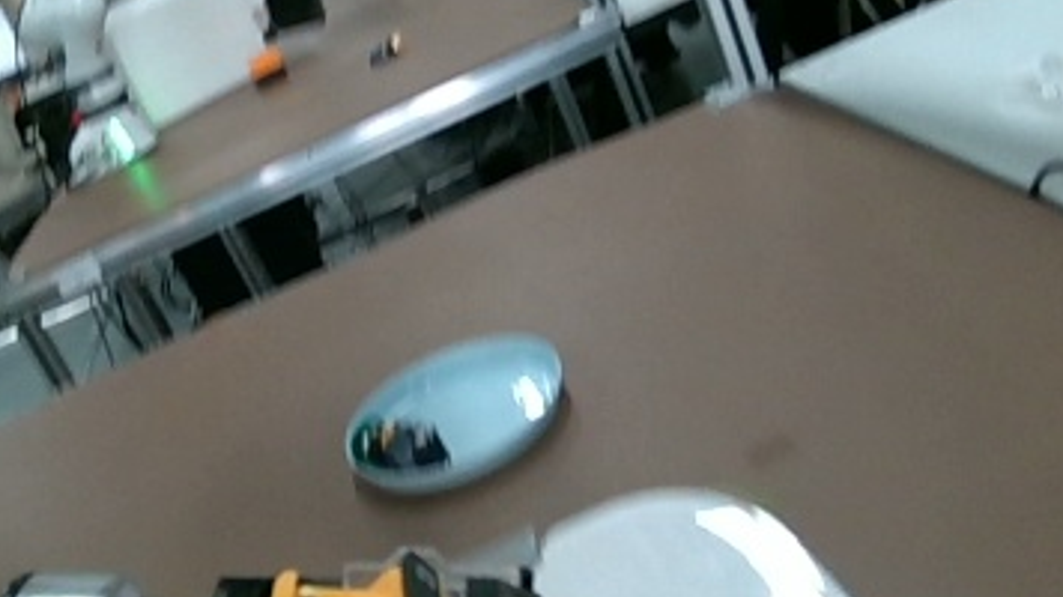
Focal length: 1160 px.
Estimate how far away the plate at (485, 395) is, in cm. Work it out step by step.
True span ~ 18.5 cm
Edges: (351, 468), (559, 364)
Span in the image = sqrt((559 - 351)**2 + (468 - 364)**2) = 233 px
Distance = focal length * true span / span in the image = 1160 * 18.5 / 233 = 92.1 cm
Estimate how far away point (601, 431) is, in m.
0.85
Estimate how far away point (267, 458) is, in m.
1.03
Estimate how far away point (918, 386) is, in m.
0.74
